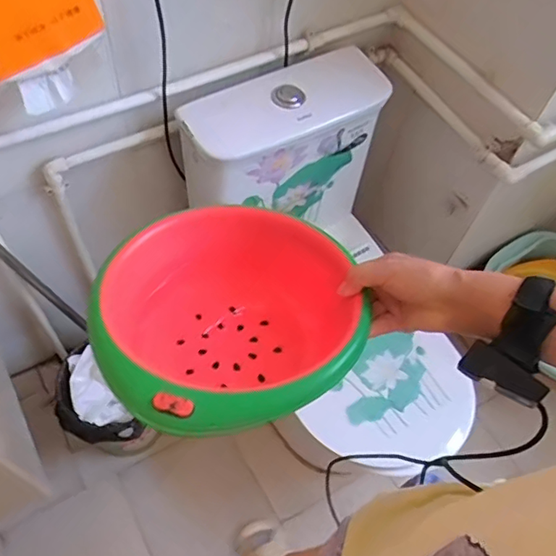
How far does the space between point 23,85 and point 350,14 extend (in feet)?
2.662

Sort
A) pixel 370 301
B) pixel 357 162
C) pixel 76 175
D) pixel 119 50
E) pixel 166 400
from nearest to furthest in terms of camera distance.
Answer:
pixel 166 400 → pixel 370 301 → pixel 119 50 → pixel 76 175 → pixel 357 162

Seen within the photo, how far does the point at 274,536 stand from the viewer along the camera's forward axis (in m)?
1.220

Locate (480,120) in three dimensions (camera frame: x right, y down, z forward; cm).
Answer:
(37.8, -29.5, 107.8)

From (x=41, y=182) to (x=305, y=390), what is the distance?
2.444ft

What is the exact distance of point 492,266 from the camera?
1.524 meters

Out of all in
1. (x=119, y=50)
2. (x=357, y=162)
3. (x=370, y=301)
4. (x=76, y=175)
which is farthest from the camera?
(x=357, y=162)

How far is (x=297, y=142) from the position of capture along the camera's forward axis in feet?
3.316

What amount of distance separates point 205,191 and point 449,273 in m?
0.655

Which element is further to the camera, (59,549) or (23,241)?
(59,549)

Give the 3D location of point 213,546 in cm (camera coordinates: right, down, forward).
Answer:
(-15.6, 63.7, 123.9)

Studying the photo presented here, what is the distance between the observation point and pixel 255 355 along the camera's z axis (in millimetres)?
609

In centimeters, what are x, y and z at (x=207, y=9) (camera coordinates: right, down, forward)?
(-14.7, -54.1, 111.5)

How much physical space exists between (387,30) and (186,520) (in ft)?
3.986

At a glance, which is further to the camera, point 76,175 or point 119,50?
point 76,175

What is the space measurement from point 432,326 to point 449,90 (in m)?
0.746

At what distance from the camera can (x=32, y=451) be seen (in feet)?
3.253

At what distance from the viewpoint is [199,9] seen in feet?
3.701

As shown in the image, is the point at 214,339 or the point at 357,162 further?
the point at 357,162

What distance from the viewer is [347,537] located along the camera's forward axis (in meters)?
0.592

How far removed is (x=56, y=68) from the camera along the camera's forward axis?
73.4 centimetres

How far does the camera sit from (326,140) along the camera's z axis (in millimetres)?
1067

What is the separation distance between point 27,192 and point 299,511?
37.96 inches
